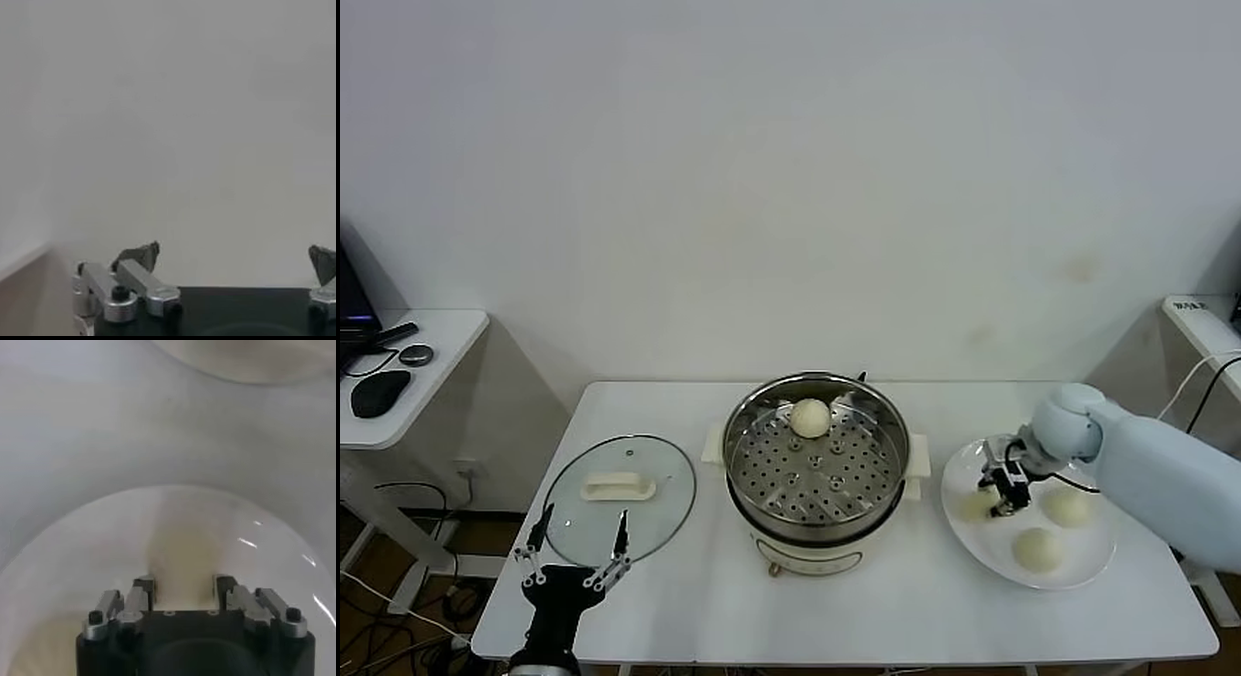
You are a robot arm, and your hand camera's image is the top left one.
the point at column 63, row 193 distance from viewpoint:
72.8 centimeters
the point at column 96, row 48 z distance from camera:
68.7 centimeters
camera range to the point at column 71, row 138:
71.4 centimeters
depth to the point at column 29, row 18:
70.9 centimeters
